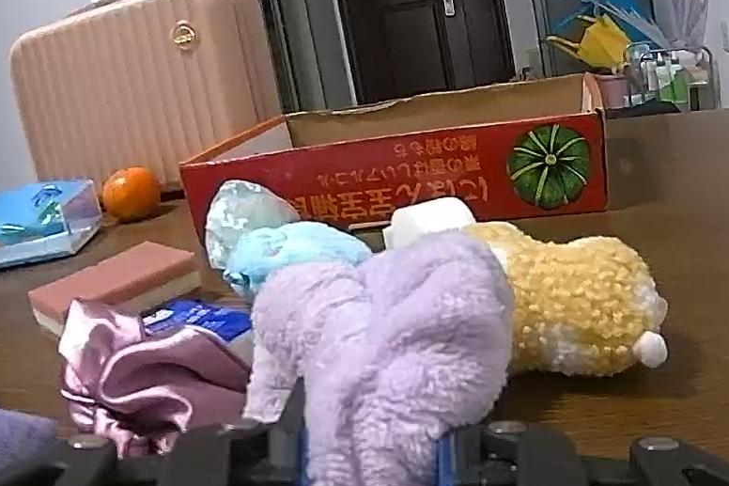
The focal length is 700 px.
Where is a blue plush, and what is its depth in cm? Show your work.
Position in the image: (264, 245)
Opposite edges: (223, 274), (347, 233)
Apparent span = sqrt((347 - 223)**2 + (274 - 233)**2) = 131 px
Real span ~ 8.1 cm
Distance = focal length * real span / apparent span = 700 * 8.1 / 131 = 43.3 cm
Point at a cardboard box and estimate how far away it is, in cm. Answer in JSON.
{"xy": [519, 148], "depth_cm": 47.2}
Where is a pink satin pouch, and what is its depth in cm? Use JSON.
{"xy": [138, 389], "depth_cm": 24.5}
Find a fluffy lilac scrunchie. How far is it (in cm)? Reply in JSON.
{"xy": [399, 342], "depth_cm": 12.2}
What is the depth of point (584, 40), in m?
2.746
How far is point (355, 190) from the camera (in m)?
0.515
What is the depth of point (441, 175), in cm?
49.5
